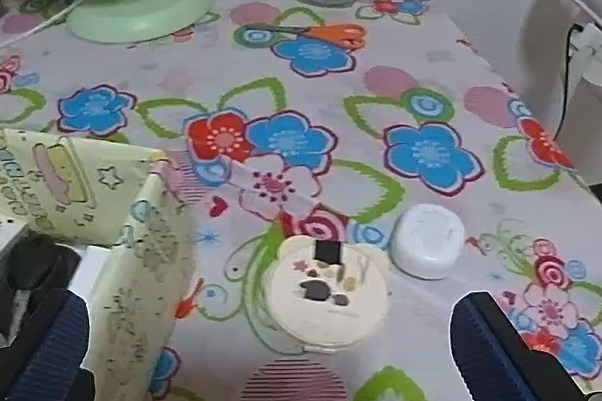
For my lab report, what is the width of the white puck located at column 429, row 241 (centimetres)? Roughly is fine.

Looks like 5cm.

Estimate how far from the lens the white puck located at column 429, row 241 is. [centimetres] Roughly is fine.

Its depth is about 30cm.

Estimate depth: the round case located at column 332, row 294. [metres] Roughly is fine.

About 0.29m from the camera.

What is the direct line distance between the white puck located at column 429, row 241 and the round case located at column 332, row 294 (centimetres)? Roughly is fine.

Approximately 7cm.

